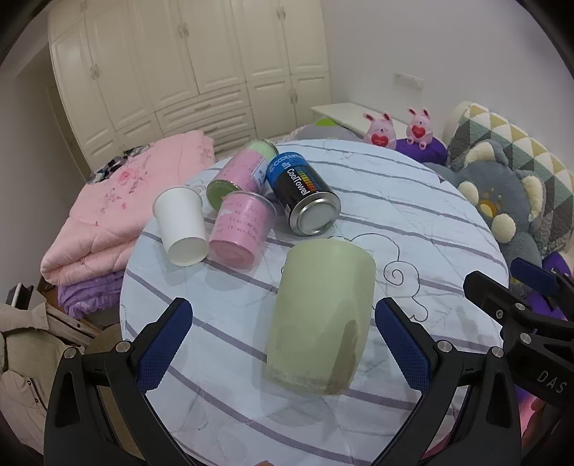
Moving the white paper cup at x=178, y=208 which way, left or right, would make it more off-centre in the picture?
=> left
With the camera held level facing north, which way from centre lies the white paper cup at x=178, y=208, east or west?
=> west
